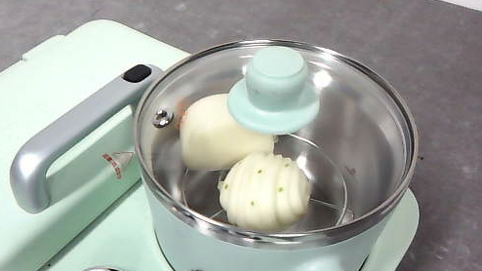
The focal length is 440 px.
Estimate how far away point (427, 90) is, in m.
0.475
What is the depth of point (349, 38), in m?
0.544
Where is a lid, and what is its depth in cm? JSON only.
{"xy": [286, 125], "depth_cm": 22.9}
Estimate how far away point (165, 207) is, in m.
0.233
